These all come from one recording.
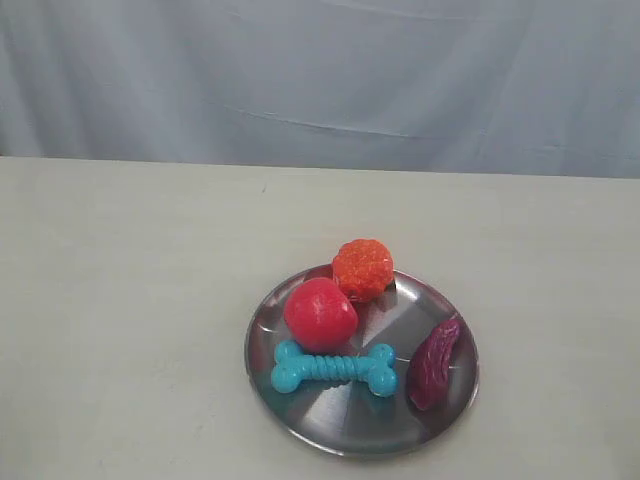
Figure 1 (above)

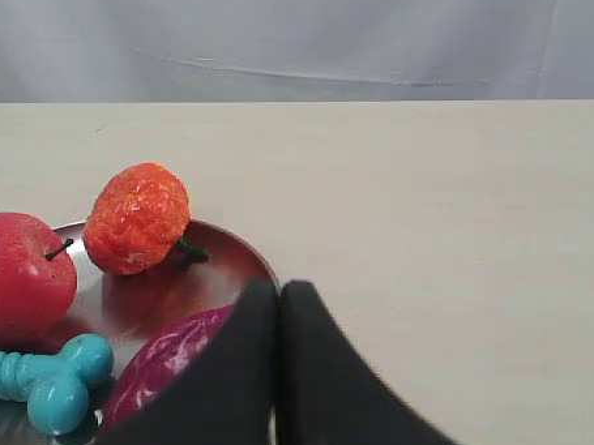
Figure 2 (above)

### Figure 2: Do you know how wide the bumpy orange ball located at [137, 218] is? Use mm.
Just about 64 mm.

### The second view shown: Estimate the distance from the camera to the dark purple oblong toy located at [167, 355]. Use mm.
It's 341 mm away.

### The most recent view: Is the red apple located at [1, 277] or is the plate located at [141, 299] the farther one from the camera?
Probably the plate.

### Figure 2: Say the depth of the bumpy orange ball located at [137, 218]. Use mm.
It's about 425 mm away.

